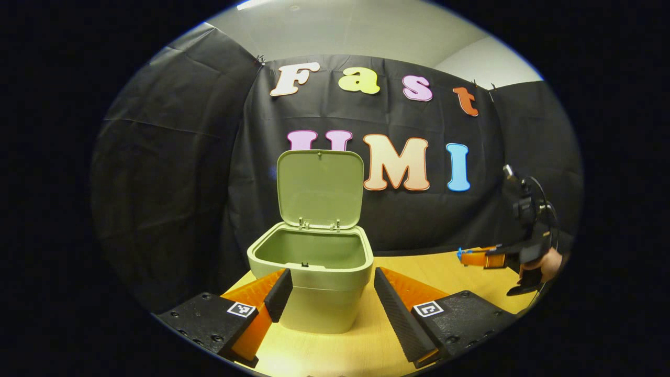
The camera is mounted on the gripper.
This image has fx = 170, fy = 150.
depth of the green desktop bin @ (316, 293)
A. 33.7 centimetres
B. 19.9 centimetres
C. 56.9 centimetres
D. 11.8 centimetres
B. 19.9 centimetres
Check whether the distance from the camera to the spot at pixel (292, 161) is below 20 centimetres.
A. No
B. Yes
A. No
Quick one: the spot at pixel (295, 178) or the spot at pixel (327, 288), which is farther out from the camera?
A. the spot at pixel (327, 288)
B. the spot at pixel (295, 178)
B. the spot at pixel (295, 178)
Does the gap between the lens and the spot at pixel (235, 186) exceed 30 centimetres?
A. Yes
B. No
A. Yes
What depth does the camera see the spot at pixel (293, 253) at?
A. 8.3 centimetres
B. 37.5 centimetres
C. 17.6 centimetres
B. 37.5 centimetres
Between the green desktop bin @ (316, 293) and the spot at pixel (293, 253), what's the distance?
A. 19.0 centimetres
B. 9.4 centimetres
A. 19.0 centimetres
